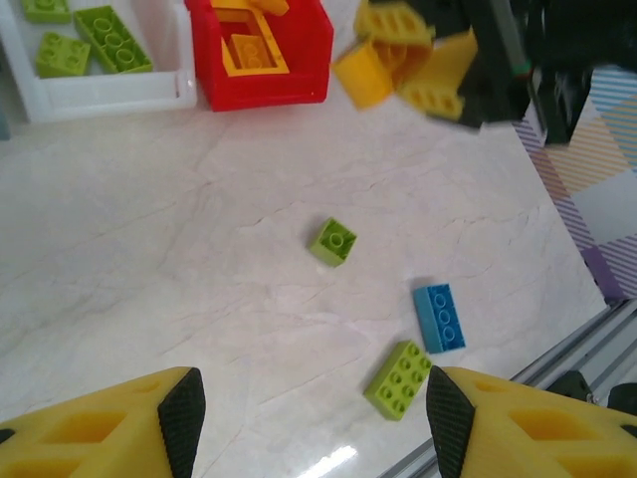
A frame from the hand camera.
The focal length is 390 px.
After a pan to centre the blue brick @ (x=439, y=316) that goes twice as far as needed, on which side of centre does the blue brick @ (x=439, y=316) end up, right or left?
left
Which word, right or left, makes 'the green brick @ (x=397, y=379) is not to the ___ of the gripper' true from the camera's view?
left
